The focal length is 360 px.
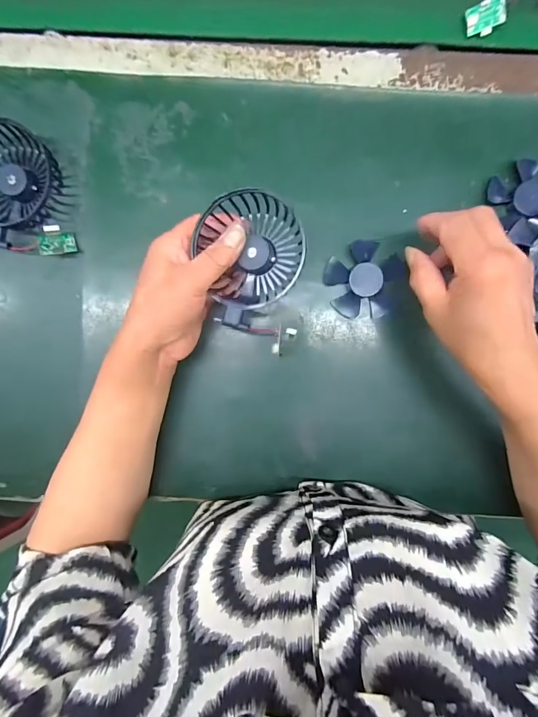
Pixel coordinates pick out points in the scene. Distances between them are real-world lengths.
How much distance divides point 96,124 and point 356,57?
249 mm

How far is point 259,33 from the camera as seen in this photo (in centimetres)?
77.0

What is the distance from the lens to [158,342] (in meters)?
0.28

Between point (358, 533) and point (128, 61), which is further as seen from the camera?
point (128, 61)

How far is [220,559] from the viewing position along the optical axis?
23.9 centimetres

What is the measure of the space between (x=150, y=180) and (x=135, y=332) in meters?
0.16

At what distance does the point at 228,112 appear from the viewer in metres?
0.33

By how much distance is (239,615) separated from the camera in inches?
8.29

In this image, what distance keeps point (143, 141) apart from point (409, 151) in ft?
0.81

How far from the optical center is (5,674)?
223 mm

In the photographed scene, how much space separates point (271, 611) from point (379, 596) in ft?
0.22

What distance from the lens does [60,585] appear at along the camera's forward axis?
272mm

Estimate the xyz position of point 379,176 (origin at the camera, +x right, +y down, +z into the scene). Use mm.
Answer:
(103, -170, 336)

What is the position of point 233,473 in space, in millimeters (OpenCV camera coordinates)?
(-36, 115, 360)

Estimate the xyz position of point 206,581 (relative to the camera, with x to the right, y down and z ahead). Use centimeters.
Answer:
(-4.0, 14.2, 23.0)

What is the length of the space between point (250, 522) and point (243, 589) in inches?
1.89

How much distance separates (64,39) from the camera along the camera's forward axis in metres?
0.34

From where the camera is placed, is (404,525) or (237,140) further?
(237,140)

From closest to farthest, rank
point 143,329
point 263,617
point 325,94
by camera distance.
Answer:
point 263,617 → point 143,329 → point 325,94

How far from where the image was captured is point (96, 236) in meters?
0.34

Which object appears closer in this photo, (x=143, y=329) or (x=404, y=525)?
(x=404, y=525)

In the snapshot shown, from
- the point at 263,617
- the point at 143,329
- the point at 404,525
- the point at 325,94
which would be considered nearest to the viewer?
the point at 263,617
